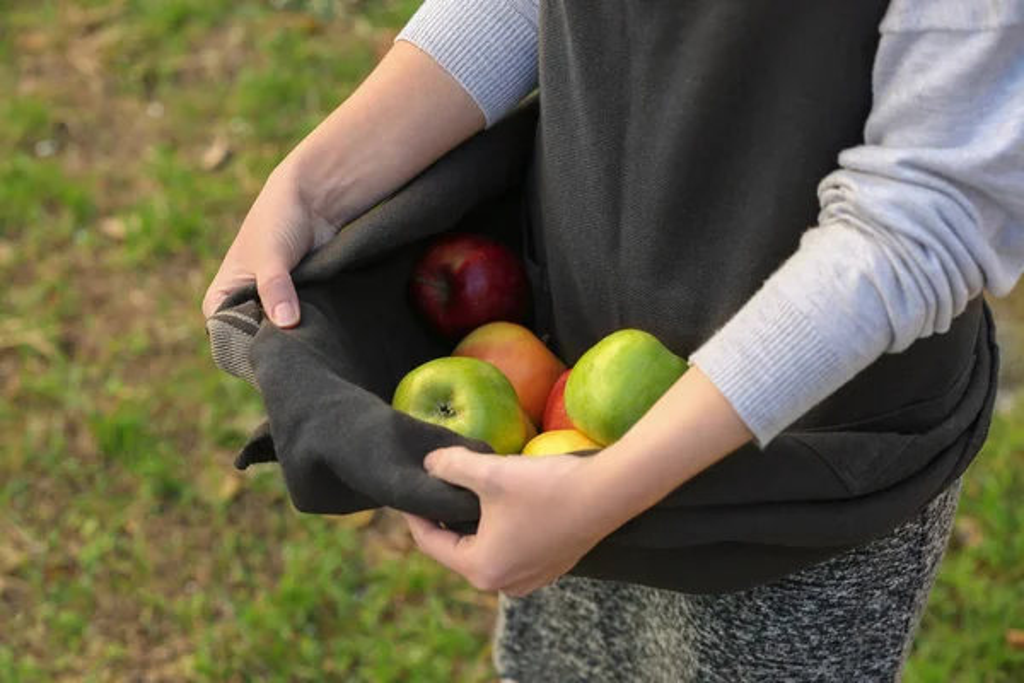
- The green apple at pixel (465, 402) length?
- 3.1 inches.
- Measure the width of the red apple at pixel (468, 284) from the image.
- 2.9 inches.
- How far is the green apple at pixel (465, 402) from the red apple at pixel (468, 284)?
- 4.4 inches.
